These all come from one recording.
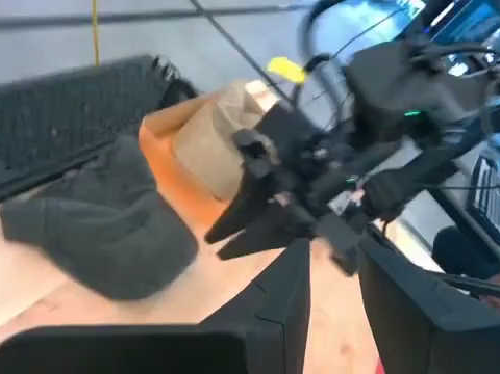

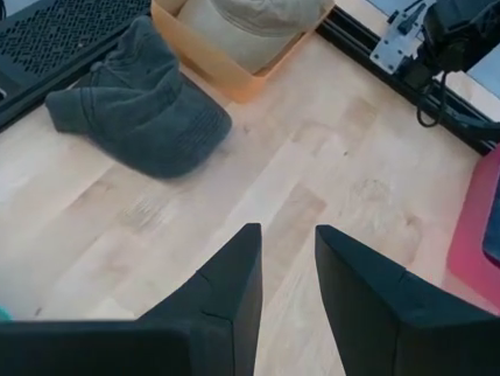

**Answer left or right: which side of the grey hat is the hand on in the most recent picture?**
right

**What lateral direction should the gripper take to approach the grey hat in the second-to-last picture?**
left

